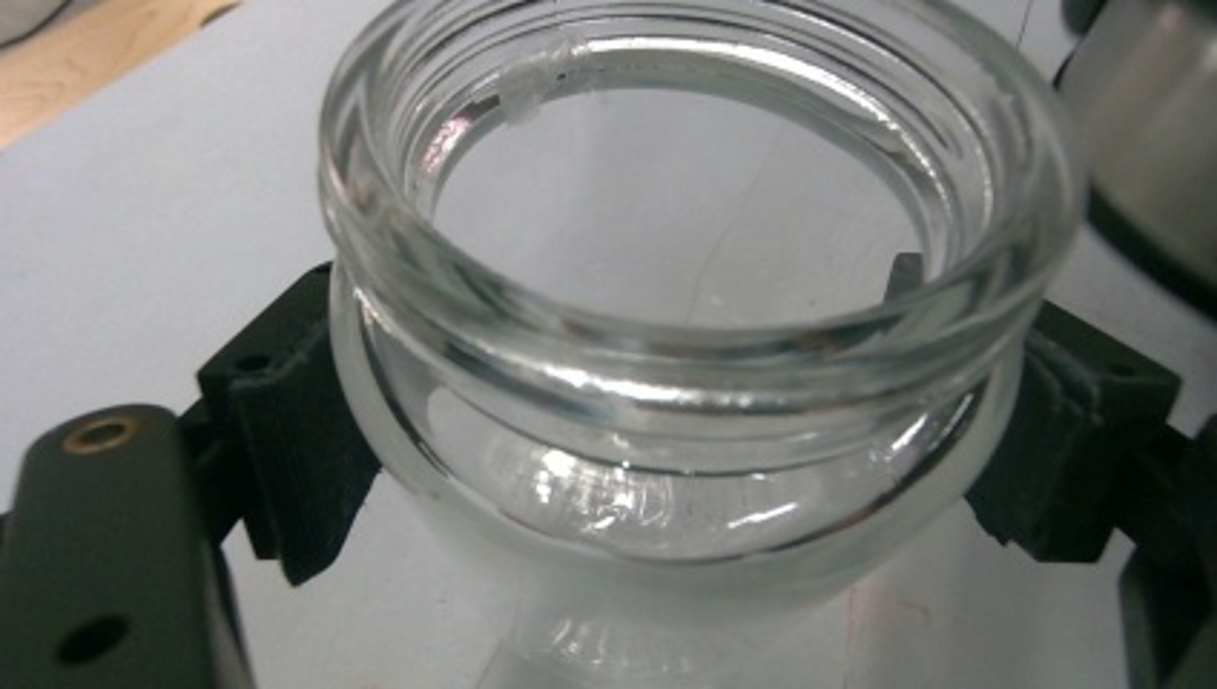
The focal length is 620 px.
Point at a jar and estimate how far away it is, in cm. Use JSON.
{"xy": [635, 179], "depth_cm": 28.0}
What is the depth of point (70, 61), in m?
0.332
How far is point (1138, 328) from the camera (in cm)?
24.6
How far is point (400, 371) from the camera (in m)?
0.079
